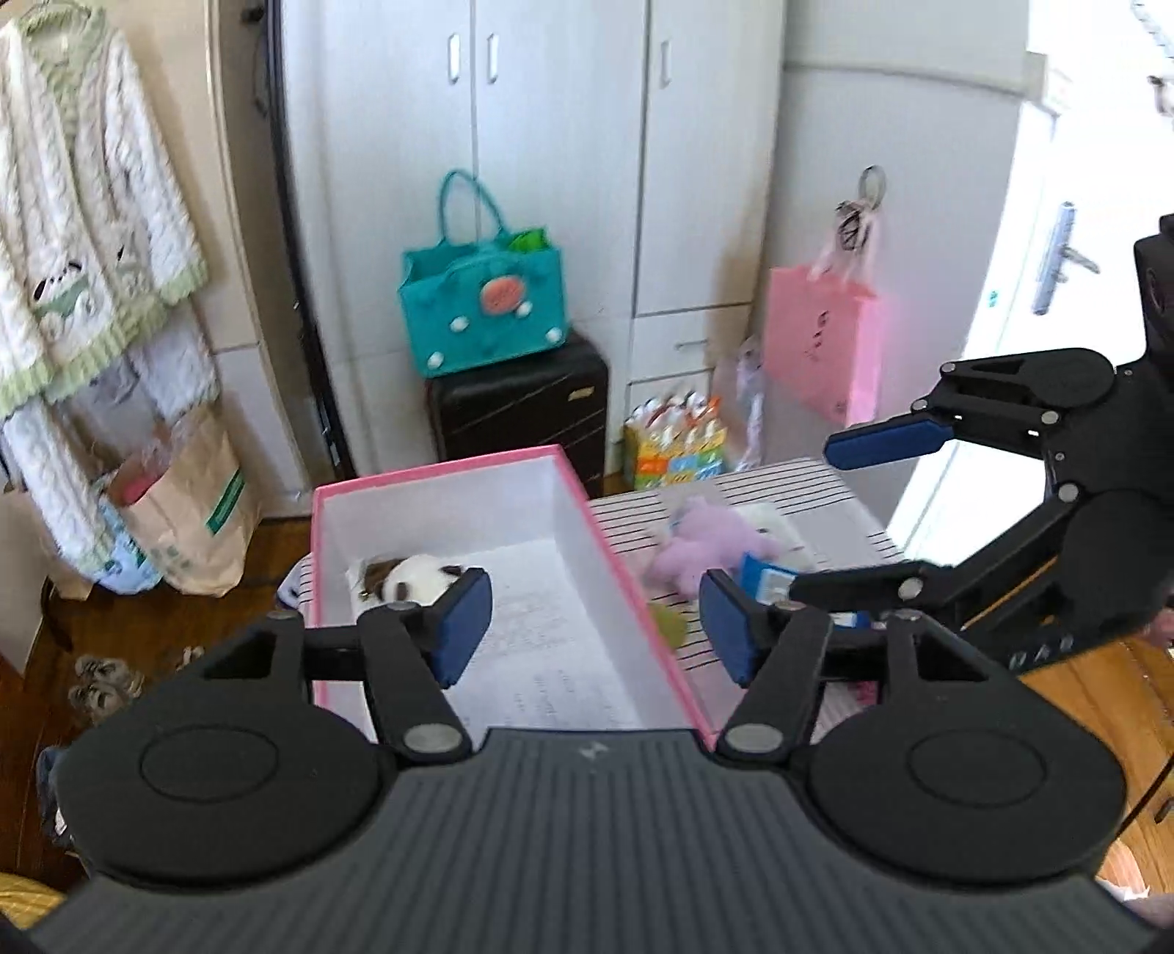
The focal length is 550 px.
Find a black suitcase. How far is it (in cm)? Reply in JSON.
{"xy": [521, 398], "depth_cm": 100.9}
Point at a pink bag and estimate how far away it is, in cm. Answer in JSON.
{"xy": [822, 345], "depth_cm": 100.7}
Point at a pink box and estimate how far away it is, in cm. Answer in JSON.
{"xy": [625, 585], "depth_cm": 34.4}
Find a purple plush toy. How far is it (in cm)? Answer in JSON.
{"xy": [696, 540], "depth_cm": 44.9}
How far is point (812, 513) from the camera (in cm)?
55.4
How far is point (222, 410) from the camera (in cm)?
111.1
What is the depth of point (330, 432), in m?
1.177
